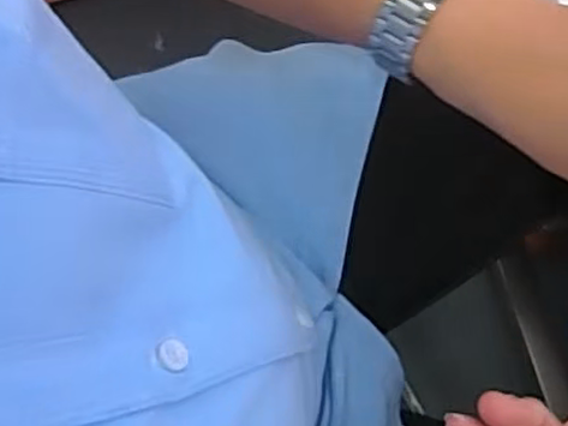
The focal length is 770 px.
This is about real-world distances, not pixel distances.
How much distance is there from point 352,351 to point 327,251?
0.056 m

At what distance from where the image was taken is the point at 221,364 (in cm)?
28.5

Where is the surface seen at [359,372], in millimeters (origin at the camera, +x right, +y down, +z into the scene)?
(43, 85, 420)

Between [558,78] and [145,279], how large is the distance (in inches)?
6.40

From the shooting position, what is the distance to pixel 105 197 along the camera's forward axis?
24.9cm

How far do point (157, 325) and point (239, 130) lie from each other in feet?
0.724

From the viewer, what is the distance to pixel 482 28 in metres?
0.295

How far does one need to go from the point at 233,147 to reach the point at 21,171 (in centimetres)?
24.8

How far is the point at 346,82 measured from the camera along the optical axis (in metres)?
0.492

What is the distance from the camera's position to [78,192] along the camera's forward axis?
238 mm

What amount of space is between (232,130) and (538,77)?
0.762 ft

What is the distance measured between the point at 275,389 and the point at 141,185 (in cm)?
9.7

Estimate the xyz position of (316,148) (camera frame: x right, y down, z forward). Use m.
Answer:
(0.021, -0.040, 0.464)

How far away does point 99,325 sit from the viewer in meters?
0.246

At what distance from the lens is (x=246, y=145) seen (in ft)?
1.522

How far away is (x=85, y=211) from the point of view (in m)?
0.241

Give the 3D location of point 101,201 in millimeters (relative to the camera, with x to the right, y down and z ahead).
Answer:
(-54, -4, 247)

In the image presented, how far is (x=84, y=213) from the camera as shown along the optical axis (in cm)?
24.1
